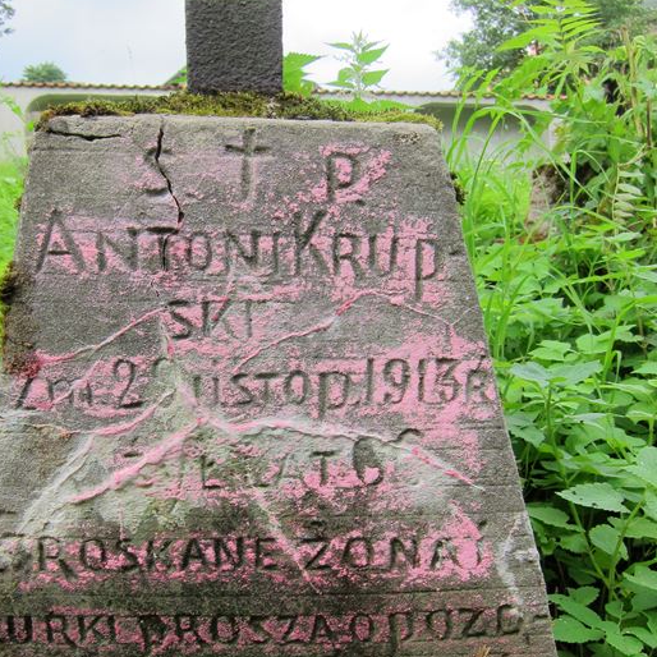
Looking at this photo, what's the depth of the nettle leaf at x=595, y=496? Roughly is fine.
98 centimeters
